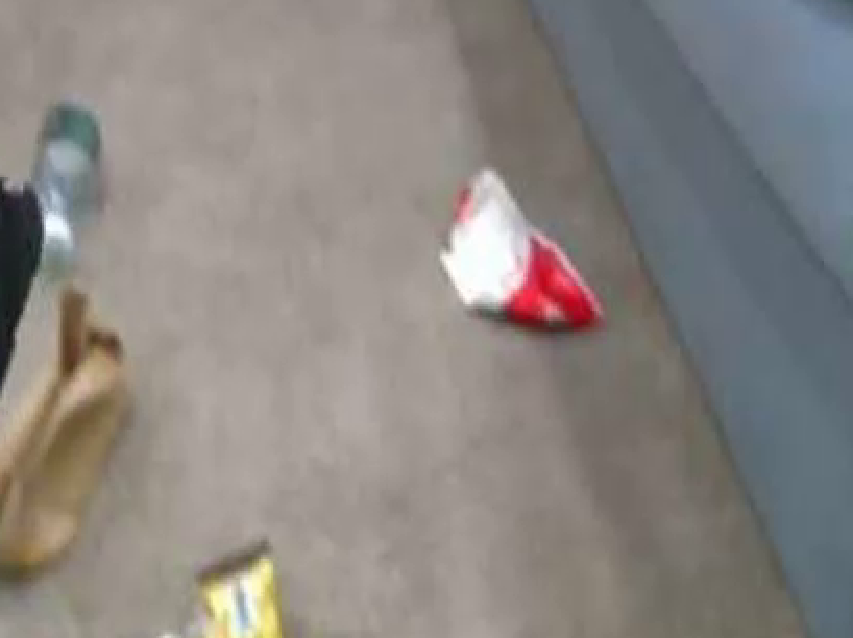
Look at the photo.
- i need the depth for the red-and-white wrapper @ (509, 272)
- about 865 millimeters
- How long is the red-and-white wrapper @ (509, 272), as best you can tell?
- about 128 millimeters
